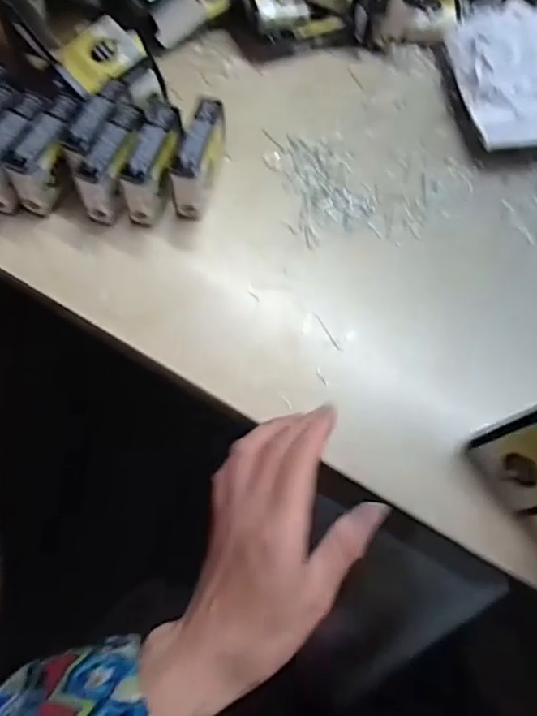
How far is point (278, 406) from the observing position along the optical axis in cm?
39.3

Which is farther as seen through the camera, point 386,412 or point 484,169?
point 484,169

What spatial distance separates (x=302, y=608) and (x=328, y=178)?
1.031ft

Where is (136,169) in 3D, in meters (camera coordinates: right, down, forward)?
(-0.090, -0.130, 0.382)

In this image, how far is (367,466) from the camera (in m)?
0.395

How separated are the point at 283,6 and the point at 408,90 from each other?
0.135 m

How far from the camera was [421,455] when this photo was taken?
15.75 inches

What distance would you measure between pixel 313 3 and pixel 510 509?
1.404 feet

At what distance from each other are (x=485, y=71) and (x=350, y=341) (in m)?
0.273

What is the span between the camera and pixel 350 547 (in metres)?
0.329

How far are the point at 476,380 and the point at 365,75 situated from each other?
29.5 cm

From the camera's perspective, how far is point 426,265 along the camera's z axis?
445 millimetres

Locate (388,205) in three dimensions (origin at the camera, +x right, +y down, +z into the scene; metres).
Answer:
(0.097, -0.125, 0.460)

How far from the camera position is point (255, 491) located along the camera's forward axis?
1.096 feet

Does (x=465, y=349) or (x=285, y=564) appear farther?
(x=465, y=349)

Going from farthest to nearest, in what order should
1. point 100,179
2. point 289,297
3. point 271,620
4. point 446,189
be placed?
point 446,189, point 289,297, point 100,179, point 271,620

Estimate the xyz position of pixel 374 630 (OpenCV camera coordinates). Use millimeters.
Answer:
(73, 184, 427)

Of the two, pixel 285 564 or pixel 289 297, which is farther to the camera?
pixel 289 297

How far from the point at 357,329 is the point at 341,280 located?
41 millimetres

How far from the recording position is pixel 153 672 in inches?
12.48

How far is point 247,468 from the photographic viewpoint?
13.58 inches

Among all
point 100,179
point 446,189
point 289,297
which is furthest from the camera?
point 446,189

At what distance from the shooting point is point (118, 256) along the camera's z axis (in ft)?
1.389
